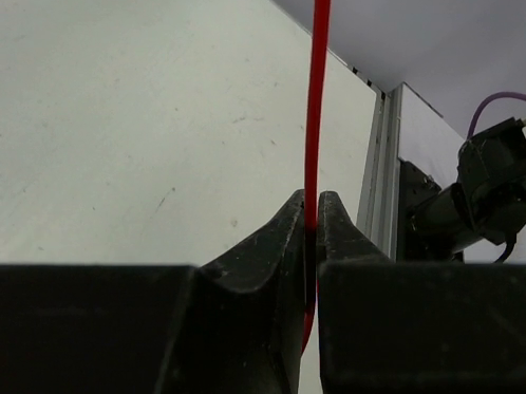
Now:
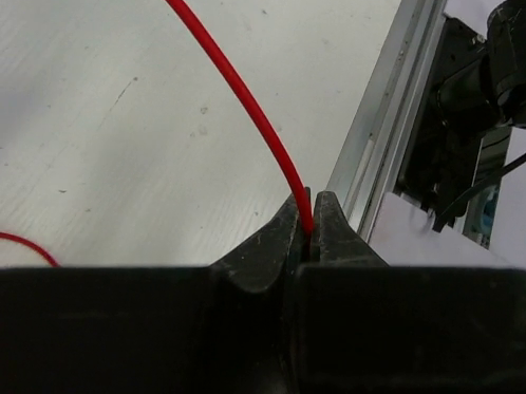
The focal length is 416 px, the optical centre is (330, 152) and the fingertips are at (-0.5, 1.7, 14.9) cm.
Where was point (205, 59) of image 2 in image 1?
[231, 177]
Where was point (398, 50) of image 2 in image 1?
[371, 185]
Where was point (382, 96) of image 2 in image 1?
[367, 223]
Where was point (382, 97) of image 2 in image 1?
[367, 224]
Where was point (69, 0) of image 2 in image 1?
[114, 113]
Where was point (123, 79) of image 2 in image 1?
[162, 189]
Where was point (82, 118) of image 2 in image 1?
[125, 224]
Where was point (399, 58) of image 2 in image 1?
[373, 192]
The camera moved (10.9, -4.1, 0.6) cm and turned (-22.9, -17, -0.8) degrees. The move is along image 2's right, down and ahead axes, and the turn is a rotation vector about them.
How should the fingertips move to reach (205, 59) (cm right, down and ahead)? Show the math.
In image 1: (231, 177)
Lens distortion: small
Corrected for the turn = (231, 177) rotated by (22.9, 17, 0.8) degrees = (357, 5)
Disparity in x = 357 − 205 = 152 px
Pixels from centre = 357 − 330 = 27 px
Depth = (focal length × move right − pixels from centre × move ahead) ÷ disparity = (416 × 10.9 − 27 × 0.6) ÷ 152 = (4534.4 − 16.2) ÷ 152 = 4518.2 ÷ 152 = 29.7 cm
Right of the camera = (x − centre x) × depth ÷ focal length = (205 − 330) × 29.7 ÷ 416 = -8.9 cm
Down from the camera = (y − centre y) × depth ÷ focal length = (59 − 152) × 29.7 ÷ 416 = -6.6 cm
From the fingertips = (right, down, depth) − fingertips = (-8.9, -6.6, 29.7) − (-0.5, 1.7, 14.9) = (-8.4, -8.3, 14.8) cm
If I closed now, would that point be between the fingertips? no
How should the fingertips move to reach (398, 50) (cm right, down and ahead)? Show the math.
In image 1: (371, 185)
Lens distortion: small
Corrected for the turn = (371, 185) rotated by (22.9, 17, 0.8) degrees = (512, 10)
Disparity in x = 512 − 398 = 114 px
Pixels from centre = 512 − 330 = 182 px
Depth = (focal length × move right − pixels from centre × move ahead) ÷ disparity = (416 × 10.9 − 182 × 0.6) ÷ 114 = (4534.4 − 109.2) ÷ 114 = 4425.2 ÷ 114 = 38.8 cm
Right of the camera = (x − centre x) × depth ÷ focal length = (398 − 330) × 38.8 ÷ 416 = 6.3 cm
Down from the camera = (y − centre y) × depth ÷ focal length = (50 − 152) × 38.8 ÷ 416 = -9.5 cm
From the fingertips = (right, down, depth) − fingertips = (6.3, -9.5, 38.8) − (-0.5, 1.7, 14.9) = (6.8, -11.2, 23.9) cm
If I closed now, would that point be between the fingertips? no
